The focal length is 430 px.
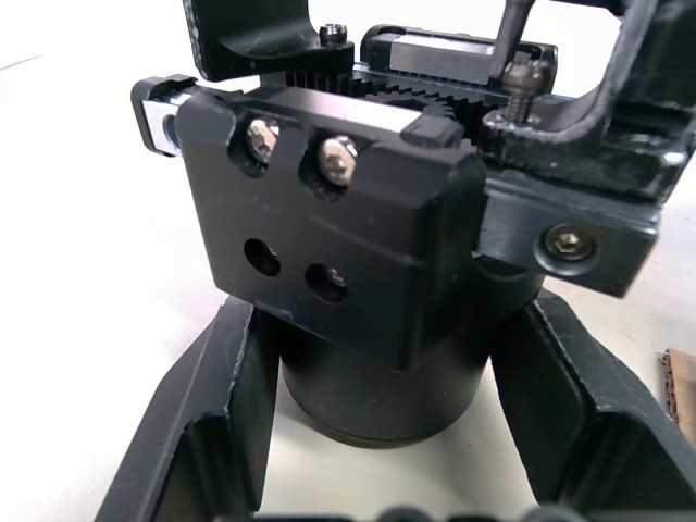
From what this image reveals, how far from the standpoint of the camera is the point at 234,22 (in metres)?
0.066

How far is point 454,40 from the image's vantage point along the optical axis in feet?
0.241

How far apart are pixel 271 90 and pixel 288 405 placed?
6.0 centimetres

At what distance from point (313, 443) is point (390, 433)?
1.8cm

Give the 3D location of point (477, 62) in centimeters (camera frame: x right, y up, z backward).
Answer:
(2.2, 3.2, -6.9)

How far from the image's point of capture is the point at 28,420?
91 millimetres

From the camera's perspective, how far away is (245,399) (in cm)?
6.3

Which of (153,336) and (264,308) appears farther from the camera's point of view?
(153,336)

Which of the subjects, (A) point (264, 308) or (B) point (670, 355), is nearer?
(A) point (264, 308)

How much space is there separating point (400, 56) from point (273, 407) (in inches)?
2.60

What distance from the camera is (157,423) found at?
0.059 meters

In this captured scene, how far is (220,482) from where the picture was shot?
0.210ft

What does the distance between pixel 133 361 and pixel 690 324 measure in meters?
0.147

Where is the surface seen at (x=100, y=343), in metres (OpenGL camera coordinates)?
(-0.061, -0.021, -0.105)

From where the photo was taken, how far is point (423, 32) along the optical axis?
0.251ft

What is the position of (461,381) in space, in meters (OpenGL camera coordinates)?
(0.022, -0.023, -0.081)

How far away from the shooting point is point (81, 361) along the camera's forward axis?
10.2cm

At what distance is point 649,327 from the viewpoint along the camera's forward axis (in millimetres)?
117

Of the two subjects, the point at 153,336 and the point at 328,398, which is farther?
the point at 153,336

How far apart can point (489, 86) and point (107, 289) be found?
0.108m
